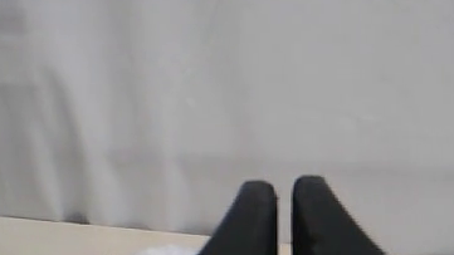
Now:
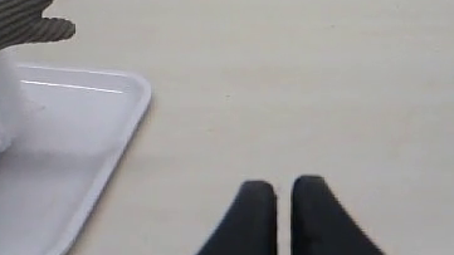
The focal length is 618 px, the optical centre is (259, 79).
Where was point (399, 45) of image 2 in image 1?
out of view
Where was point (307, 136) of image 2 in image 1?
out of view
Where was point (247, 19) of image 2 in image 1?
out of view
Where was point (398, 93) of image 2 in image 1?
out of view
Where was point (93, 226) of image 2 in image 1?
out of view
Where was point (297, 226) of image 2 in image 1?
on the gripper
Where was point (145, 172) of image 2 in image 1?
out of view
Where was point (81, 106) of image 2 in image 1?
out of view
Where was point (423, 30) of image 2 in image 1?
out of view
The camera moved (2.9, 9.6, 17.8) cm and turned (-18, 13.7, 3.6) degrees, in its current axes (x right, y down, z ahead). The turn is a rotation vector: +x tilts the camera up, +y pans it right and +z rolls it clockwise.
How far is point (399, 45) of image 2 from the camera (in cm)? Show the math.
Match in image 1: out of view, so can't triangulate
Depth by eye ~ 53.4 cm
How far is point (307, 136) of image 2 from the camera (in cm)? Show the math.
Match in image 1: out of view, so can't triangulate
Depth by eye ~ 42.9 cm
